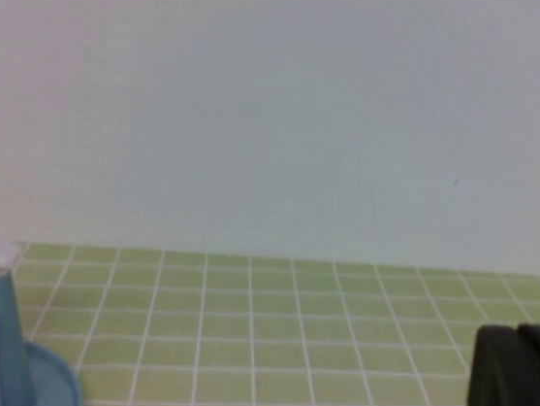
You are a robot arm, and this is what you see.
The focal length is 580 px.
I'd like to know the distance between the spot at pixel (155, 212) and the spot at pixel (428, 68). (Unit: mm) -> Roughly 320 mm
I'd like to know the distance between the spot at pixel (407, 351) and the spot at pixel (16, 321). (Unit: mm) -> Roughly 343 mm
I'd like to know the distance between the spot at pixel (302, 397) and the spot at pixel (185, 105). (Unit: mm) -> Roughly 297 mm
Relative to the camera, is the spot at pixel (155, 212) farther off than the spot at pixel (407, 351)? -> Yes
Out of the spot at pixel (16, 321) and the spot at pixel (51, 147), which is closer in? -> The spot at pixel (16, 321)
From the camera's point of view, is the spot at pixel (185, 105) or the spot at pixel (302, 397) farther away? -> The spot at pixel (185, 105)
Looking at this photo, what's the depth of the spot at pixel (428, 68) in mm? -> Roughly 569 mm
